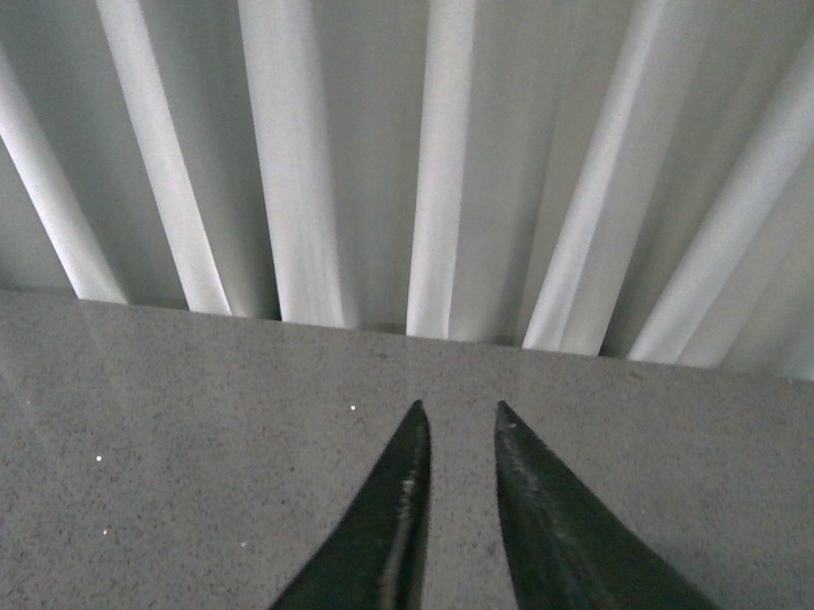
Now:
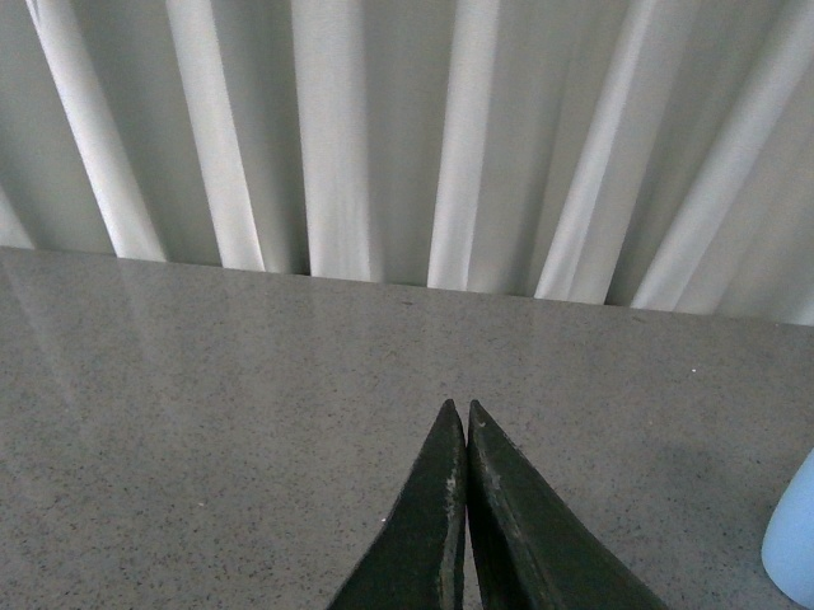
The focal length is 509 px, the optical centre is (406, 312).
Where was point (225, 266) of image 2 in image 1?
[190, 310]
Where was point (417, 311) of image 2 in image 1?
[392, 366]
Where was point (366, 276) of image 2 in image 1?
[339, 324]
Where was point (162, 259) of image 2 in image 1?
[123, 301]
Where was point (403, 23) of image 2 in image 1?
[369, 57]
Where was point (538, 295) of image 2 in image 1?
[526, 345]
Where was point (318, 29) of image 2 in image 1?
[272, 67]
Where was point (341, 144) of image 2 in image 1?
[304, 188]
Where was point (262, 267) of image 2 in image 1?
[229, 312]
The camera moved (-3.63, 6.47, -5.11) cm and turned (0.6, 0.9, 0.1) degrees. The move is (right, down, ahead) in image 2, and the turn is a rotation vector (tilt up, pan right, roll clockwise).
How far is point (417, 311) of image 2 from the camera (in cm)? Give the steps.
Match in image 1: (392, 366)
Lens distortion: small
Without the rotation = (392, 366) rotated by (-0.6, -0.9, -0.1) degrees = (384, 371)
Shift in y = 371 - 311 = 60 px
Pixels from centre = 371 - 312 = 59 px
Depth = (focal length × move down - pixels from centre × move ahead) / shift = (509 × 6.47 - 59 × (-5.11)) / 60 = (3293.23 - (-301.49)) / 60 = 3594.72 / 60 = 59.9 cm
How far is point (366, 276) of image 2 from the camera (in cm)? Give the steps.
Match in image 1: (339, 324)
Lens distortion: small
Without the rotation = (339, 324) rotated by (-0.6, -0.9, -0.1) degrees = (331, 329)
Shift in y = 329 - 276 = 53 px
Pixels from centre = 329 - 312 = 17 px
Depth = (focal length × move down - pixels from centre × move ahead) / shift = (509 × 6.47 - 17 × (-5.11)) / 53 = (3293.23 - (-86.87)) / 53 = 3380.1 / 53 = 63.8 cm
